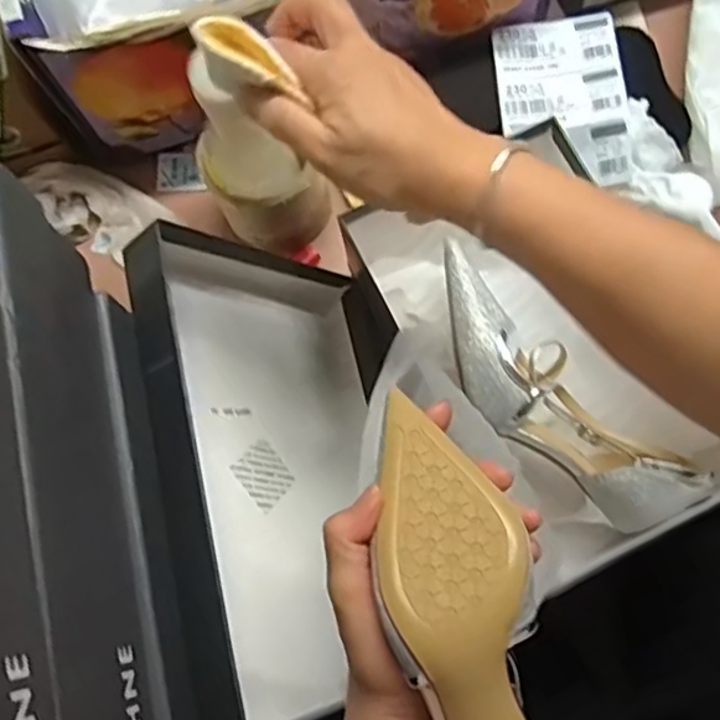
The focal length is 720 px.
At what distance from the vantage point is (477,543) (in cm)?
32.3

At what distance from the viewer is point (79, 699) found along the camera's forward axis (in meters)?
0.281

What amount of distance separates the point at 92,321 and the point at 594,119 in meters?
0.414

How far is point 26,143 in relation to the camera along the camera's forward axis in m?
0.625

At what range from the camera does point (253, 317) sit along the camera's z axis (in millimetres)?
524

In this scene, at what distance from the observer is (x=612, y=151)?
57.8cm

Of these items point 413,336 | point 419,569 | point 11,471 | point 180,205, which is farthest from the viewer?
point 180,205

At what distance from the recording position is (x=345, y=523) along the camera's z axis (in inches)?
13.06

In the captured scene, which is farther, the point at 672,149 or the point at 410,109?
the point at 672,149

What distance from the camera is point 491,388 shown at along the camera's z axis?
48.7cm

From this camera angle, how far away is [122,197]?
0.635 m

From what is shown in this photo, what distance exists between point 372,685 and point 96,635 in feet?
0.403

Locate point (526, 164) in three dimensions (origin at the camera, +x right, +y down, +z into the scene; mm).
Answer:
(81, -94, 349)

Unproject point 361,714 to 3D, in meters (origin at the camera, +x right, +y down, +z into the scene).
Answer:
(0.001, 0.169, 0.333)

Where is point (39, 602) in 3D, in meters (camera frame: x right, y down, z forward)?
(-0.115, 0.089, 0.269)

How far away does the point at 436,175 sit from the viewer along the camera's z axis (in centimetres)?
35.5

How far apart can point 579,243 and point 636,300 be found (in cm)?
3.8

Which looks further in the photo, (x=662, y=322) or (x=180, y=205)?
(x=180, y=205)

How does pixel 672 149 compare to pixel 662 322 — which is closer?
pixel 662 322

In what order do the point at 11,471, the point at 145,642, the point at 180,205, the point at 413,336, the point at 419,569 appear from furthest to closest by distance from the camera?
the point at 180,205 → the point at 413,336 → the point at 145,642 → the point at 419,569 → the point at 11,471

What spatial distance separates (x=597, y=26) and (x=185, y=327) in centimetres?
42.3

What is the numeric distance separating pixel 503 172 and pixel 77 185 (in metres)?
0.420

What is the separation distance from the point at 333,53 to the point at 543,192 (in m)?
0.125
